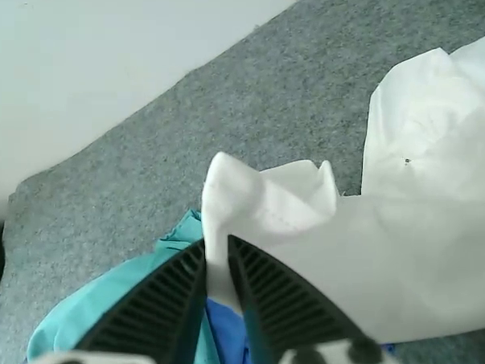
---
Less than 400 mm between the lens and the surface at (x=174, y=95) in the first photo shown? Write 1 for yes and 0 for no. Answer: 0
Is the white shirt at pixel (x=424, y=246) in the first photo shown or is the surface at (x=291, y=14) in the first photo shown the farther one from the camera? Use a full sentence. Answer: In terms of distance to the camera, between the white shirt at pixel (x=424, y=246) in the first photo shown and the surface at (x=291, y=14) in the first photo shown the larger belongs to the surface at (x=291, y=14) in the first photo shown.
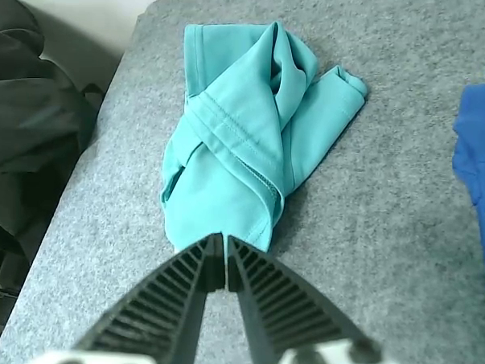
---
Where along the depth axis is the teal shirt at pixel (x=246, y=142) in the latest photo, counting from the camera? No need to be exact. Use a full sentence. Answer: Measured from the camera, the teal shirt at pixel (x=246, y=142) in the latest photo is 266 mm away.
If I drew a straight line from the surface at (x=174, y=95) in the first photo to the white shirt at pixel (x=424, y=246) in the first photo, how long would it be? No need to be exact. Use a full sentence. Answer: The vector from the surface at (x=174, y=95) in the first photo to the white shirt at pixel (x=424, y=246) in the first photo has a length of 386 mm.
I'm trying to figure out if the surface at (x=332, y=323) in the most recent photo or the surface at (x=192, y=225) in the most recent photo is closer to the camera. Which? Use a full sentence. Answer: Of the surface at (x=332, y=323) in the most recent photo and the surface at (x=192, y=225) in the most recent photo, the lower depth value goes to the surface at (x=332, y=323) in the most recent photo.
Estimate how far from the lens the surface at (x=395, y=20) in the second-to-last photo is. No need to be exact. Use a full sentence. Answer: The surface at (x=395, y=20) in the second-to-last photo appears at a camera distance of 363 mm.
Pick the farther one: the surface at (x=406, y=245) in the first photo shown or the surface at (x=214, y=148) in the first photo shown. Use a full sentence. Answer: Of the surface at (x=406, y=245) in the first photo shown and the surface at (x=214, y=148) in the first photo shown, the one farther from the camera is the surface at (x=214, y=148) in the first photo shown.
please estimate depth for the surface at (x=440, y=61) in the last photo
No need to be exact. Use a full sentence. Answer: The camera sees the surface at (x=440, y=61) in the last photo at a depth of 251 mm.
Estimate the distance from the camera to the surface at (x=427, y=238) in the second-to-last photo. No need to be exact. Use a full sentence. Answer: The camera is separated from the surface at (x=427, y=238) in the second-to-last photo by 211 mm.
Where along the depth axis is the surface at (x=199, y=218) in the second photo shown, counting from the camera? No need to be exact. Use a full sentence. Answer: The camera's distance to the surface at (x=199, y=218) in the second photo shown comes out to 265 mm.
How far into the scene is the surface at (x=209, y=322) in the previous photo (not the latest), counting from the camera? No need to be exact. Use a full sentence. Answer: The distance between the lens and the surface at (x=209, y=322) in the previous photo (not the latest) is 281 mm.
